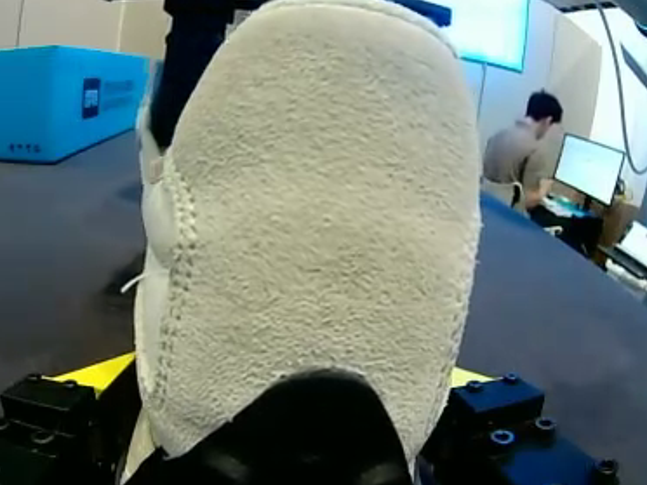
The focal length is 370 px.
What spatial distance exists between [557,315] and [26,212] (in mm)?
415

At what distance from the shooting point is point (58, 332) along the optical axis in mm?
128

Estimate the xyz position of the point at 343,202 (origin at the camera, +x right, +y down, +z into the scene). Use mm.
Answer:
(3, -7, 61)

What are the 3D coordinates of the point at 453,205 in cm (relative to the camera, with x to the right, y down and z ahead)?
(2.4, -0.6, 6.4)

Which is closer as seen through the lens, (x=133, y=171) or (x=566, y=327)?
(x=566, y=327)

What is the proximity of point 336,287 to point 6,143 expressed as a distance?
0.466m

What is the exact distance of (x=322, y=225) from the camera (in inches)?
2.38

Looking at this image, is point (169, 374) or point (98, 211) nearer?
point (169, 374)

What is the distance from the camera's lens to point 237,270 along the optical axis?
0.197 ft

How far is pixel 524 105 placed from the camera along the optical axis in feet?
6.411

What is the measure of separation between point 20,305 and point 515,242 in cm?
43.4

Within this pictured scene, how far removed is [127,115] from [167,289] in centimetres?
62.7

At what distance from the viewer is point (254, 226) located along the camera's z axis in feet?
0.197

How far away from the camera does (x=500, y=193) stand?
1.879 metres

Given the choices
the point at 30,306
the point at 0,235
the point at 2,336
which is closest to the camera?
the point at 2,336

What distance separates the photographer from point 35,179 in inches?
11.13

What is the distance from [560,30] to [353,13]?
279.0cm

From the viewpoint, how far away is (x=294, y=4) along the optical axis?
0.059 meters

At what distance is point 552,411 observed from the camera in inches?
5.60

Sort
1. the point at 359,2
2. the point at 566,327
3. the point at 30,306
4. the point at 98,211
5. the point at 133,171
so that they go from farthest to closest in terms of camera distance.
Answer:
the point at 133,171, the point at 98,211, the point at 566,327, the point at 30,306, the point at 359,2

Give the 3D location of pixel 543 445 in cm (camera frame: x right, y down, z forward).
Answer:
(4.7, 4.2, 5.8)

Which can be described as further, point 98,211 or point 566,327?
point 98,211

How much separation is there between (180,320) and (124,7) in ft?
9.582
